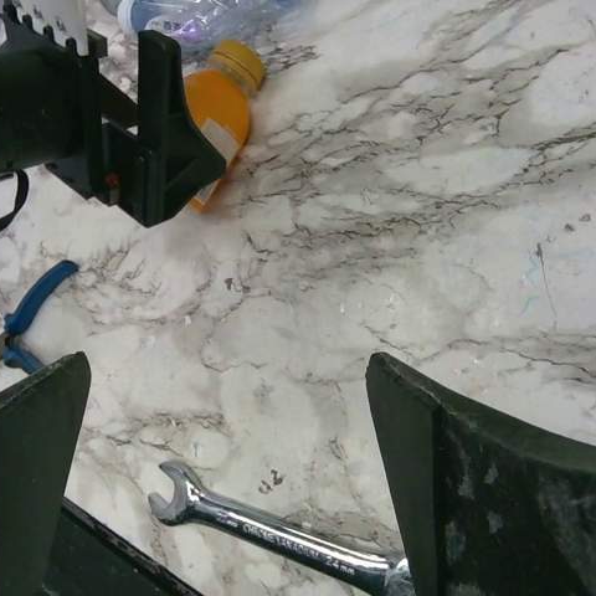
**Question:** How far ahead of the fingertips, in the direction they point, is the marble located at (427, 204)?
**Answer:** The marble located at (427, 204) is 0.137 metres ahead.

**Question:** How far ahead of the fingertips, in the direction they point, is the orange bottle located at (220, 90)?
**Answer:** The orange bottle located at (220, 90) is 0.241 metres ahead.

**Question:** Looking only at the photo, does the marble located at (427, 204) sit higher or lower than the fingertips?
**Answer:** In the photo, the marble located at (427, 204) appears higher than the fingertips.

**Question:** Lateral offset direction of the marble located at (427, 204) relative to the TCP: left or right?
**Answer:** Right!

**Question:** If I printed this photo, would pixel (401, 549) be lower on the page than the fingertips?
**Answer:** Yes.

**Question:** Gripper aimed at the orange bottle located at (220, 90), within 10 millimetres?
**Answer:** No

